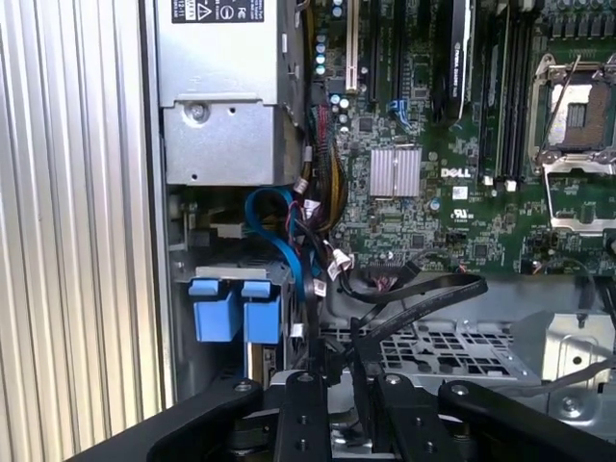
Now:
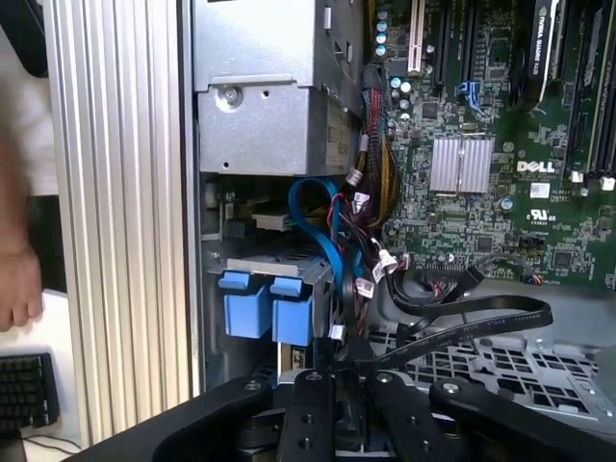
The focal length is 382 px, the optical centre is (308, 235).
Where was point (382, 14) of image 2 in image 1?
[321, 38]
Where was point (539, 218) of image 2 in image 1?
[460, 216]
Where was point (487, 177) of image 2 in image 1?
[417, 183]
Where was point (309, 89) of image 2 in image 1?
[273, 107]
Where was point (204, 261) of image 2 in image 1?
[171, 271]
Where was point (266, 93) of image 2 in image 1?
[232, 110]
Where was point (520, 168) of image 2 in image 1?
[443, 174]
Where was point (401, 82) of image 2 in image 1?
[340, 98]
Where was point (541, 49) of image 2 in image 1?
[458, 76]
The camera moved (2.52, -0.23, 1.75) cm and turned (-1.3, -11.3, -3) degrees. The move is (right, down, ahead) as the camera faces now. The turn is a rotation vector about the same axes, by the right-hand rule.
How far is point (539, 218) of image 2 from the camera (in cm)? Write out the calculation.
Match in image 1: (460, 216)
Lens distortion: small
Without the rotation = (460, 216) rotated by (1.3, 11.3, 3) degrees = (557, 216)
Shift in x = 557 - 539 = 18 px
Pixels from centre = 557 - 308 = 249 px
Depth = (focal length × move right - pixels from centre × move ahead) / shift = (382 × 2.52 - 249 × 1.75) / 18 = (962.64 - 435.75) / 18 = 526.89 / 18 = 29.3 cm
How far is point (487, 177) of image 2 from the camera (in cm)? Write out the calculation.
Match in image 1: (417, 183)
Lens distortion: small
Without the rotation = (417, 183) rotated by (1.3, 11.3, 3) degrees = (508, 178)
Shift in x = 508 - 487 = 21 px
Pixels from centre = 508 - 308 = 200 px
Depth = (focal length × move right - pixels from centre × move ahead) / shift = (382 × 2.52 - 200 × 1.75) / 21 = (962.64 - 350) / 21 = 612.64 / 21 = 29.2 cm
